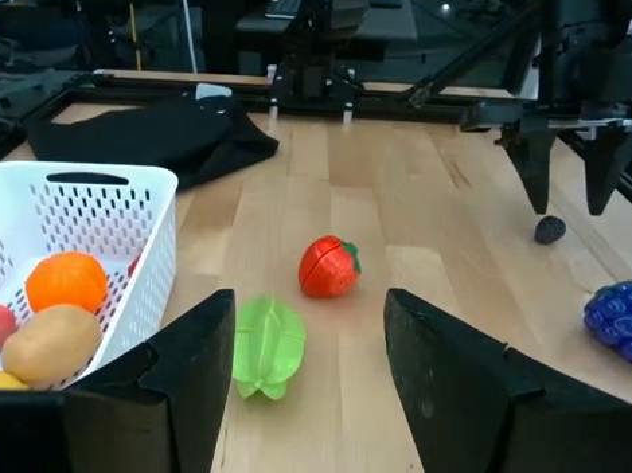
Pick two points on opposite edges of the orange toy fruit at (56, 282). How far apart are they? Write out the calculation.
Real size ≈ 5.2 cm
Opposite edges: (26, 282), (106, 282)
Size in pixels = 106 − 26 = 80 px
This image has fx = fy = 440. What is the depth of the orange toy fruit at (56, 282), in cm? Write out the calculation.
Distance = focal length × real size / size in pixels = 440 × 5.2 / 80 = 28.6 cm
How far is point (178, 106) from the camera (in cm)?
58.4
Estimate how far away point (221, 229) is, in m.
0.408
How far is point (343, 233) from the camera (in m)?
0.408
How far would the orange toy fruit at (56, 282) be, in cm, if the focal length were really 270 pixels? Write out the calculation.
Distance = focal length × real size / size in pixels = 270 × 5.2 / 80 = 17.6 cm
